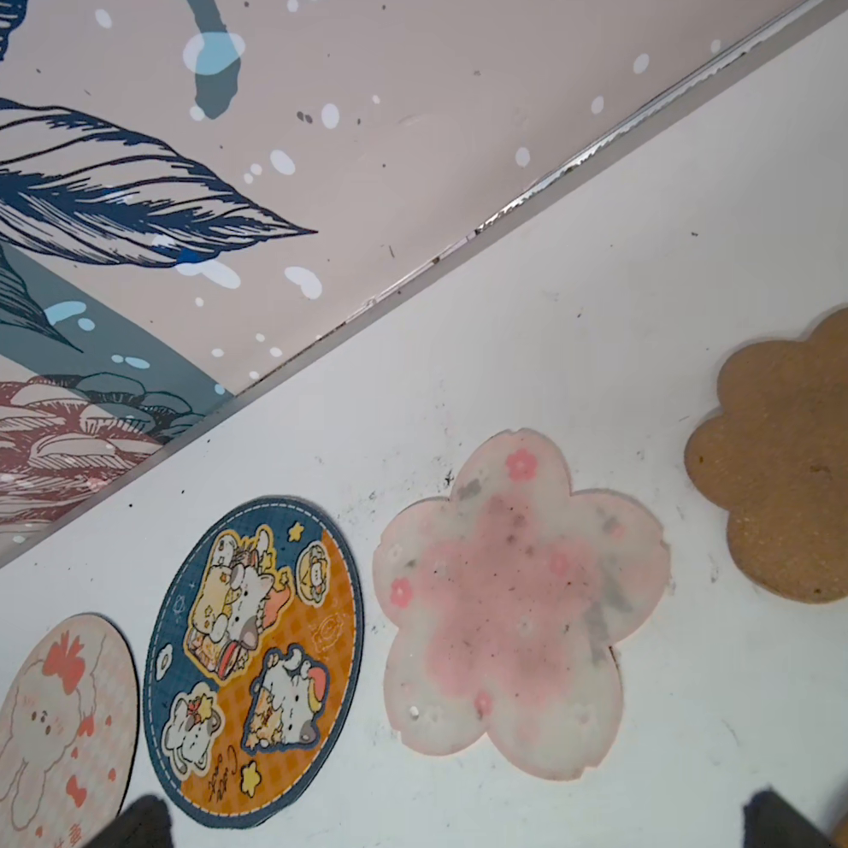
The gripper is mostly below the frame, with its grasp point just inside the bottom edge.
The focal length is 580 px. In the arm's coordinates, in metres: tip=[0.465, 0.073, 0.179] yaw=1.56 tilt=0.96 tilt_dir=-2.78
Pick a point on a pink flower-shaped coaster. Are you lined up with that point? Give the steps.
Pink flower-shaped coaster: pixel (520, 574)
Going straight down, the gripper lands at: (651, 790)
Error right in the image ≈ -0.050 m
Error up in the image ≈ 0.087 m
Image right, in the arm's axes = (cos(yaw), sin(yaw)) = (cos(1.56), sin(1.56)) = (0.011, 1.000)
Image up, in the arm's axes = (-sin(yaw), cos(yaw)) = (-1.000, 0.011)
Move = error right × image right + error up × image up = -0.050 × (0.011, 1.000) + 0.087 × (-1.000, 0.011) = (-0.088, -0.049) m
Goal = tip + move = (0.465, 0.073) + (-0.088, -0.049) = (0.377, 0.024) m
Distance to move = √((-0.088)² + (-0.049)²) = 0.101 m
Lined up (within 0.02 m)? 0.101 ≥ 0.02, so no
